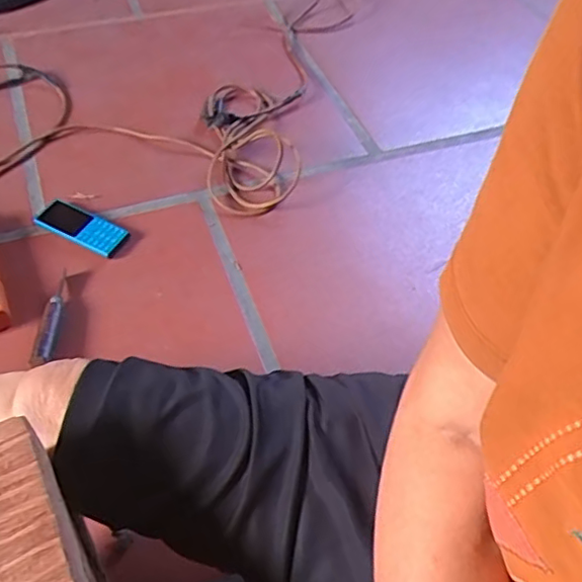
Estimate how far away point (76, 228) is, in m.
0.82
